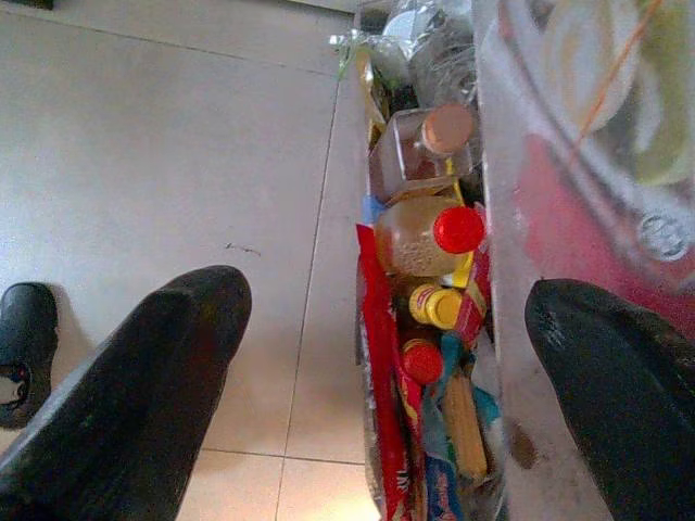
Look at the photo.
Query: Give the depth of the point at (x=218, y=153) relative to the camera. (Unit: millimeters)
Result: 671 mm
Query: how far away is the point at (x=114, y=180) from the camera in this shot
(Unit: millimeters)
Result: 647 mm
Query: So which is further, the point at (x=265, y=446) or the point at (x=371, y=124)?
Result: The point at (x=265, y=446)
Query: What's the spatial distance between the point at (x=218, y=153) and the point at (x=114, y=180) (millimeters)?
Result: 156 mm
